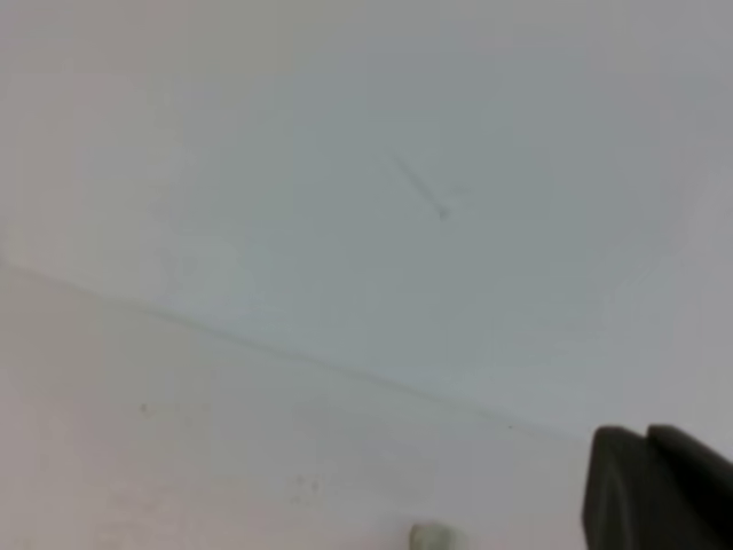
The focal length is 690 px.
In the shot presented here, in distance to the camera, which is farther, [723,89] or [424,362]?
[424,362]

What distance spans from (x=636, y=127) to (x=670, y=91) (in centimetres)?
3.1

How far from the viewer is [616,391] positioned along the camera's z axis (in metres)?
0.604

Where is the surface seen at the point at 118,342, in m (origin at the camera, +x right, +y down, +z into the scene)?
(-0.226, 0.045, 0.672)

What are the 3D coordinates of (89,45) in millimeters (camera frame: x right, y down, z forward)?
(-216, -205, 575)

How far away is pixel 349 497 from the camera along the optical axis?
1.832 ft

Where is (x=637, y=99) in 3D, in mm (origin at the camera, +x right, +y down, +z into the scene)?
(190, -132, 472)

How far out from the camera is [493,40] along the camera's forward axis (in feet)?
1.584

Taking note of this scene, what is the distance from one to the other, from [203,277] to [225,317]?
0.047m

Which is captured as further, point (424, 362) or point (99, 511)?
point (424, 362)

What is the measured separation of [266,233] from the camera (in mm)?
634

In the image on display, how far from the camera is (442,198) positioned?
1.841 feet

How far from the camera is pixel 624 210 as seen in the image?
0.515m

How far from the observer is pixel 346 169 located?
0.573 meters

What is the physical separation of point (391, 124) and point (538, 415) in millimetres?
299

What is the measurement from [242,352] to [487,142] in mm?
316

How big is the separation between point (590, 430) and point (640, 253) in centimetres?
18.4

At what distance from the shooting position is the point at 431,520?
0.550 metres

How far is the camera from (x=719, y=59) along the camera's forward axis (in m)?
0.442

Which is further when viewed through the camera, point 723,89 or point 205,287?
point 205,287

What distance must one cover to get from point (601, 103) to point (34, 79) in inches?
18.36
